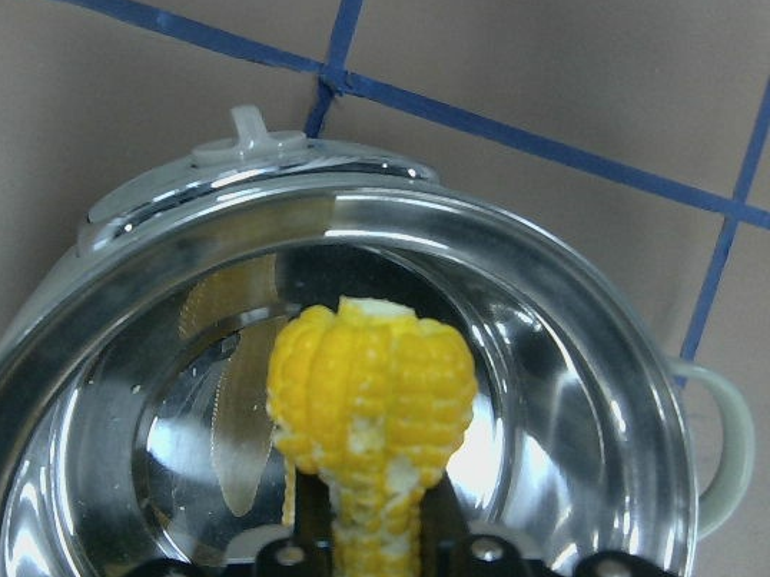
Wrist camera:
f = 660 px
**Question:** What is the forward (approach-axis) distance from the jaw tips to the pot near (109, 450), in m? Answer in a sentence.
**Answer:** The along-axis distance from the fingertips to the pot near (109, 450) works out to 0.104 m.

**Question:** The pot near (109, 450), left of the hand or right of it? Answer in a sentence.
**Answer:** Compared with the jaws, the pot near (109, 450) is off to the left.

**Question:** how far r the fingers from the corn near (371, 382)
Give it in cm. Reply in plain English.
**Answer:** Straight-line range from the fingertips to the corn near (371, 382): 3.8 cm.

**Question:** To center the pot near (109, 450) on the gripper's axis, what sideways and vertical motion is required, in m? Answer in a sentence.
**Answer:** It's 0.097 m to the left and 0.031 m down in the gripper's frame.

